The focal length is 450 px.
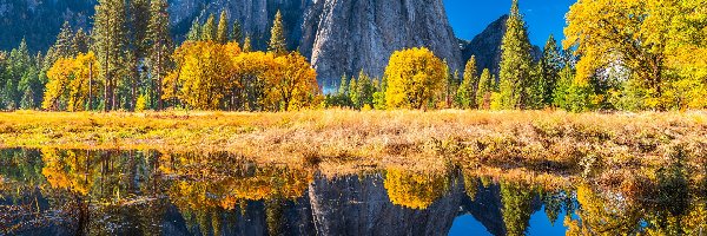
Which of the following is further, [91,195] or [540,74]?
[540,74]

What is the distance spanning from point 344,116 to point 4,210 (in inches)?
738

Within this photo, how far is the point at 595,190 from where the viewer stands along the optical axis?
1251 centimetres

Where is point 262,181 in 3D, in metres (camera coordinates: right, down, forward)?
(-2.65, 1.83, 12.95)

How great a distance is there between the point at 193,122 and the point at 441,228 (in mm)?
26553

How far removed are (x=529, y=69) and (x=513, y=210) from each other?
2401 inches

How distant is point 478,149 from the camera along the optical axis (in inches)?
771

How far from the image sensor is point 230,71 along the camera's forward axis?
63875 millimetres

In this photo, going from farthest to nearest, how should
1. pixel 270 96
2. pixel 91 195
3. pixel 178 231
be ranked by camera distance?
pixel 270 96 → pixel 91 195 → pixel 178 231

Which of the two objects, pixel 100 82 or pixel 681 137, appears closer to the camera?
pixel 681 137

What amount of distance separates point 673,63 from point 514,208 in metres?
22.0

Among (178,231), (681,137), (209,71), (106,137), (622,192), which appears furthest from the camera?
(209,71)

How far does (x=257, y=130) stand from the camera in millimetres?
28359

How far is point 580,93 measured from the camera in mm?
71375

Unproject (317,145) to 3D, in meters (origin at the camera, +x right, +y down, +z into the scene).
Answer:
(-1.75, 1.34, 21.69)

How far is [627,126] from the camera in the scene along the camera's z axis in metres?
20.9

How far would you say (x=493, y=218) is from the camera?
31.5 ft

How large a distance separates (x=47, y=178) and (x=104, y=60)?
51.2m

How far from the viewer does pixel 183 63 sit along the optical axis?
2457 inches

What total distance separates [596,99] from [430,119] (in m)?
57.3

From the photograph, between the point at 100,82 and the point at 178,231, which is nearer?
the point at 178,231

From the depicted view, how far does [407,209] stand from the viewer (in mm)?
9805

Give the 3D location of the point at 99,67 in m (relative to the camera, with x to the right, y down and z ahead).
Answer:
(-37.31, -7.36, 65.62)
